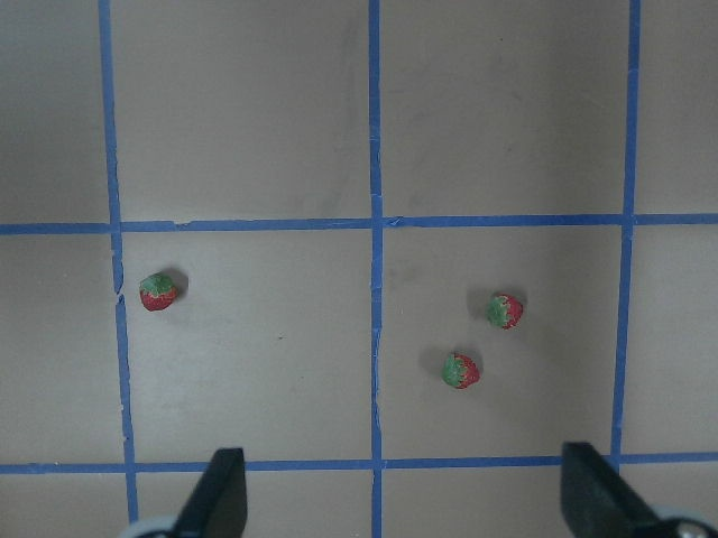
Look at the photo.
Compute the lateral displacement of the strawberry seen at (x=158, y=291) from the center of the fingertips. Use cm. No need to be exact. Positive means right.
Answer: -20
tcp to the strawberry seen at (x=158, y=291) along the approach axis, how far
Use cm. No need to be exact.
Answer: 31
